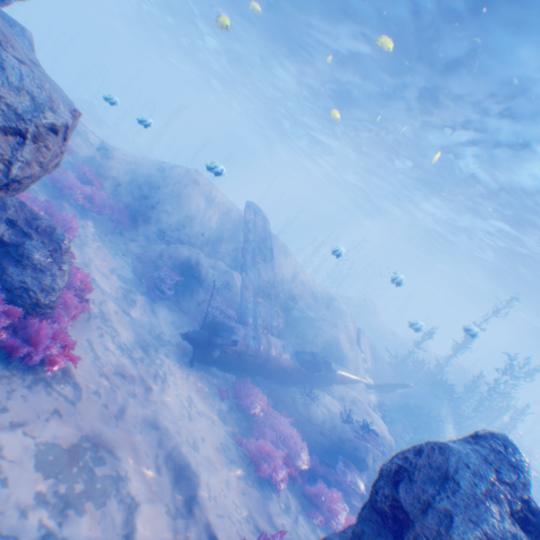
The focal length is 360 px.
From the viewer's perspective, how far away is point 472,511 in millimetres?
4126

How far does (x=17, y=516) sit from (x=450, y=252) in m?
41.5

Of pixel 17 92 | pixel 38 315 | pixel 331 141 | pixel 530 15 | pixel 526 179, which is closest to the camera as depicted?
pixel 17 92

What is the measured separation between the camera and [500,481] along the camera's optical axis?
4499 mm

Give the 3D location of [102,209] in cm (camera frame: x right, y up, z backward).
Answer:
(-600, 218, -1262)

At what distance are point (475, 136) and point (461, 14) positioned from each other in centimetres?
680

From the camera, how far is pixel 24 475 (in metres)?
4.04

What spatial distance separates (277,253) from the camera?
18380mm

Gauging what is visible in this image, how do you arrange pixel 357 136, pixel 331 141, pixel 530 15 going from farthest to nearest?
pixel 331 141 > pixel 357 136 > pixel 530 15

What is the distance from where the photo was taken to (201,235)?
52.0 feet

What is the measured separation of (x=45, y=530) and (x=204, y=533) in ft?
7.96

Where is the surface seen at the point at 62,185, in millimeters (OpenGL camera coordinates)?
(-6894, 2814, -11645)

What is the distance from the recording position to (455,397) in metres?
21.5

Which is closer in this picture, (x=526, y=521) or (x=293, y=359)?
(x=526, y=521)

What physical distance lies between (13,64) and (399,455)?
7433 mm

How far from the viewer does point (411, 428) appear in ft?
61.3

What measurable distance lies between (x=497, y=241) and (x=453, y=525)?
27679 mm

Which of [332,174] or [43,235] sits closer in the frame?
[43,235]

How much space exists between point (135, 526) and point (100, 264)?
8.17m

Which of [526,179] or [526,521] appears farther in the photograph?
[526,179]

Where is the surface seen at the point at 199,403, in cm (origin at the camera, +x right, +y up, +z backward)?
(-178, -329, -902)

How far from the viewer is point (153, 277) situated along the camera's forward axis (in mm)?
12624

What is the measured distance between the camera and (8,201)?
5918 mm
